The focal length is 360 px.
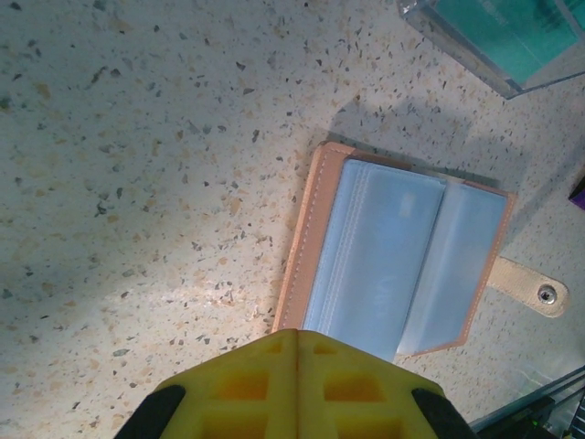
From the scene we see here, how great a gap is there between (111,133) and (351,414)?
0.289ft

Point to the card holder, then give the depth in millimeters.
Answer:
(403, 266), 164 millimeters

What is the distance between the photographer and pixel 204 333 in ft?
0.423

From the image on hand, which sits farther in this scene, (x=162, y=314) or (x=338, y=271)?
(x=338, y=271)

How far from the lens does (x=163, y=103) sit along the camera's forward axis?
3.94 inches

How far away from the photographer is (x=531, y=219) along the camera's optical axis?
10.69 inches

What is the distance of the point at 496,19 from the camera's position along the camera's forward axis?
0.516ft

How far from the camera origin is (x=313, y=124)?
0.431ft

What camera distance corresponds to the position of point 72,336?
0.103 metres

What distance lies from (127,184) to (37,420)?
0.074 metres

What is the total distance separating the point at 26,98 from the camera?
83 mm

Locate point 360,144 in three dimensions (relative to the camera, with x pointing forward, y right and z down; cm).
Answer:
(14.8, 2.8, -3.1)

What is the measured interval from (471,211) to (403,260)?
5.6cm

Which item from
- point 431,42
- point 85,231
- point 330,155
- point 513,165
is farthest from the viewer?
point 513,165

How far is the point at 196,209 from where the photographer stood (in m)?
0.115

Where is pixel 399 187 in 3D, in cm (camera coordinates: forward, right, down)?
(14.8, 4.5, -1.3)

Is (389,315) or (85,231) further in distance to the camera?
(389,315)

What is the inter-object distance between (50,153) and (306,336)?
0.256 feet
